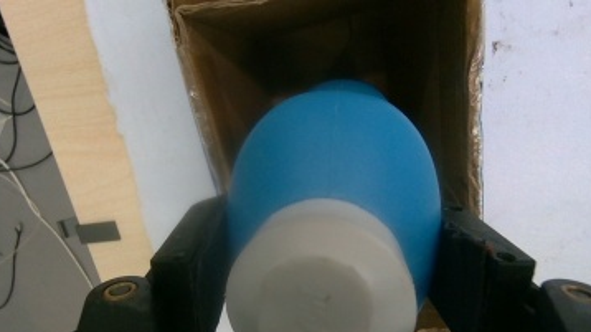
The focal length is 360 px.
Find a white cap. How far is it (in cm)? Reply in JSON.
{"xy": [321, 289], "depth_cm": 6.0}
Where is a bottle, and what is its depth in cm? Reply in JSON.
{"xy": [335, 207], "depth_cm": 6.8}
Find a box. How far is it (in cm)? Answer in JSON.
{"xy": [263, 47], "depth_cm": 27.7}
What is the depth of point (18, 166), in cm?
105.5
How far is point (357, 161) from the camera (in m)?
0.075
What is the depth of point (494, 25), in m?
0.255
